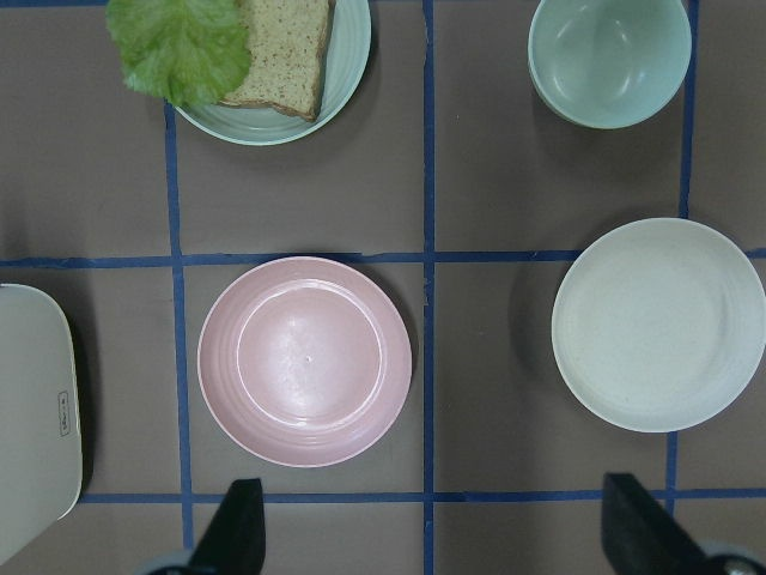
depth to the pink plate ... 545 millimetres
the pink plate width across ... 206 millimetres
